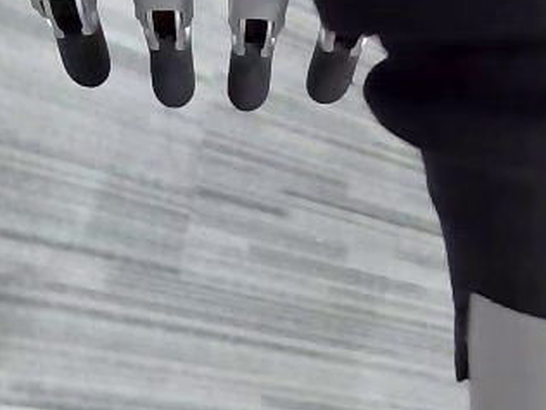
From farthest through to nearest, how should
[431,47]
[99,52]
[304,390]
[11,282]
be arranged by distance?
[304,390] → [11,282] → [99,52] → [431,47]

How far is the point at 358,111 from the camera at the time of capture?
0.86m

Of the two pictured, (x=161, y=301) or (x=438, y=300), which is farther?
(x=438, y=300)

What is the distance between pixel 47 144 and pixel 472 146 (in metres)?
0.64

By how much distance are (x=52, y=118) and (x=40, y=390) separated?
0.31m

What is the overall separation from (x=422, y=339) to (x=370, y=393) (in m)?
0.12

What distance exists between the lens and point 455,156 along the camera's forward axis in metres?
0.07

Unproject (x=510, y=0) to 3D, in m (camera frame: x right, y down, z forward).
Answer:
(0.025, -0.021, 0.053)

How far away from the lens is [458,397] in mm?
825

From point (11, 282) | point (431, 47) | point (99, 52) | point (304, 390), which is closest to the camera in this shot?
point (431, 47)

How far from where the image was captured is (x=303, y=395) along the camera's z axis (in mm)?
709

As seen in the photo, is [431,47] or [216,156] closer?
[431,47]

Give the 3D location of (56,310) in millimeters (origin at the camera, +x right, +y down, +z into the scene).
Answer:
(-242, 116, 593)

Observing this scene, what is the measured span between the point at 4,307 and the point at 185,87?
18.52 inches

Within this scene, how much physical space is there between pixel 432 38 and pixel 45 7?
10.9 centimetres

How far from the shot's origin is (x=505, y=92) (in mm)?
60

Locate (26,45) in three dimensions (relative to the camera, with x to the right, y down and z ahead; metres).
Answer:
(-0.304, -0.197, 0.636)

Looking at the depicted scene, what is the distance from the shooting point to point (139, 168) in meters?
0.67

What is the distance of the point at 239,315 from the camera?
0.69 metres

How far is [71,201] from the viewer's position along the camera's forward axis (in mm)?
624

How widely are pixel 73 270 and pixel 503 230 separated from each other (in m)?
0.60

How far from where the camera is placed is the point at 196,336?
0.66 m
